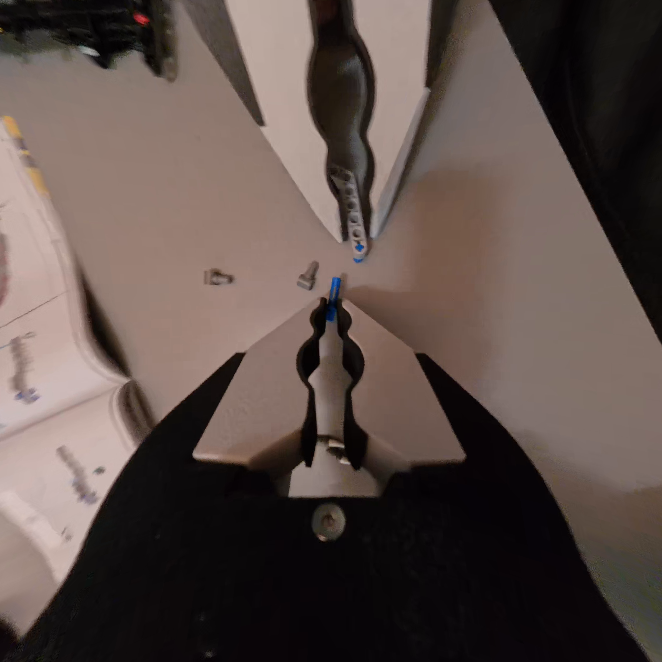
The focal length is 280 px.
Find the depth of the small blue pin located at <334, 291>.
0.153 metres
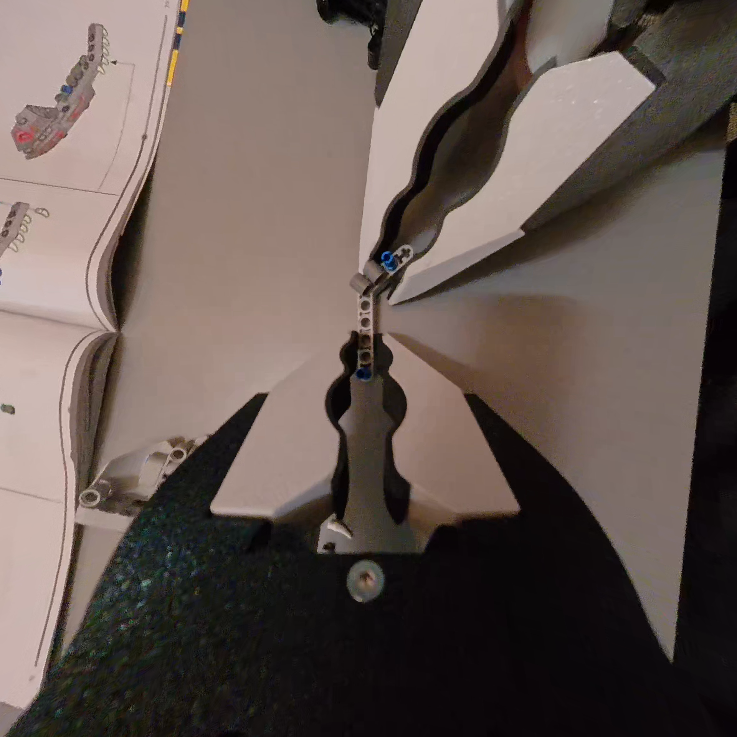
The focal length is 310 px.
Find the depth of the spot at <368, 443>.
0.153 metres
